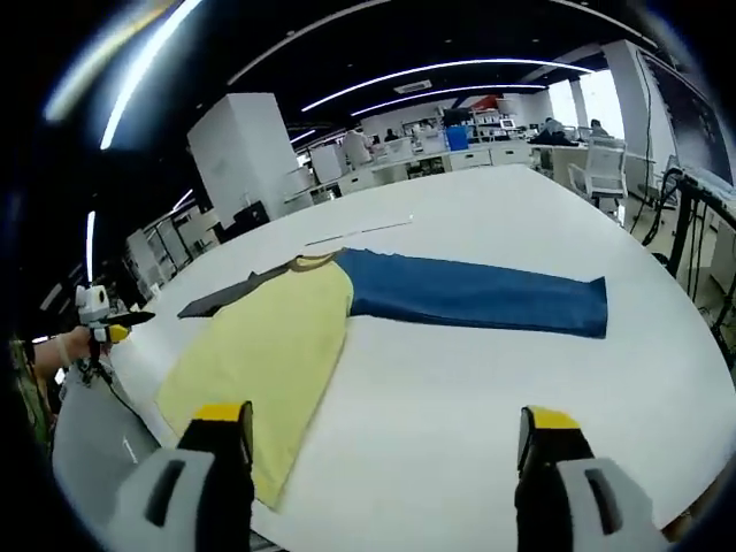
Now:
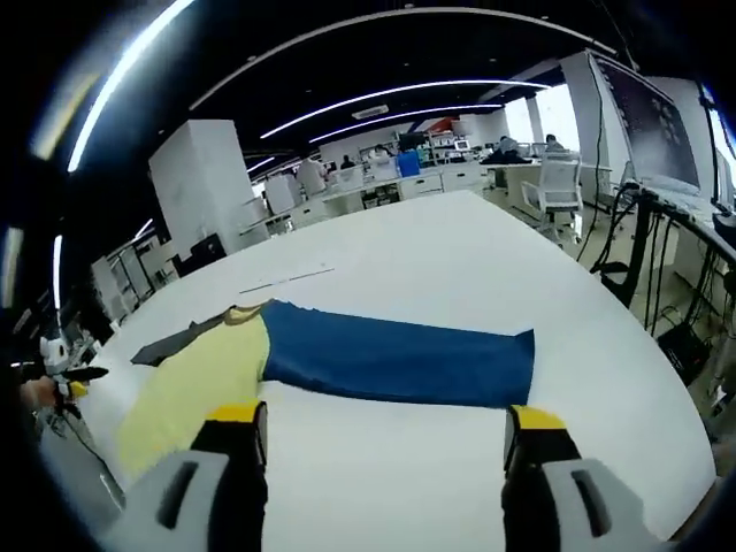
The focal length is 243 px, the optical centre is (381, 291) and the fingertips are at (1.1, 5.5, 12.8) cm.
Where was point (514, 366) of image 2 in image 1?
[592, 306]
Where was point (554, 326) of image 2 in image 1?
[618, 280]
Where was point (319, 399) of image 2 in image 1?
[412, 329]
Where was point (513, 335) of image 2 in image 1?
[587, 281]
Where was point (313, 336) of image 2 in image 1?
[399, 276]
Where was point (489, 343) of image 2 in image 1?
[567, 286]
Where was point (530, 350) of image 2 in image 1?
[603, 295]
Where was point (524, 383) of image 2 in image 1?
[603, 319]
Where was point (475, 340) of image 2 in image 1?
[555, 283]
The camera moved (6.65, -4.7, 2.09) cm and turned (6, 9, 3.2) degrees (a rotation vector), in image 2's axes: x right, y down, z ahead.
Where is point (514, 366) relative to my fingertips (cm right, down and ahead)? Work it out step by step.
Same point in image 1: (592, 306)
Lens distortion: too large to triangulate
Estimated depth ≈ 19.5 cm
Right of the camera ≈ 12.4 cm
Down from the camera ≈ 7.0 cm
From the fingertips = (right, down, depth) - fingertips = (12.4, 7.0, 19.5) - (1.1, 5.5, 12.8) = (11.3, 1.5, 6.7) cm
Between the fingers? no
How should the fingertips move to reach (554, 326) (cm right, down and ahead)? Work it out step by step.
Same point in image 1: (618, 280)
Lens distortion: too large to triangulate
Estimated depth ≈ 21.9 cm
Right of the camera ≈ 19.3 cm
Down from the camera ≈ 3.9 cm
From the fingertips = (right, down, depth) - fingertips = (19.3, 3.9, 21.9) - (1.1, 5.5, 12.8) = (18.2, -1.6, 9.1) cm
Between the fingers? no
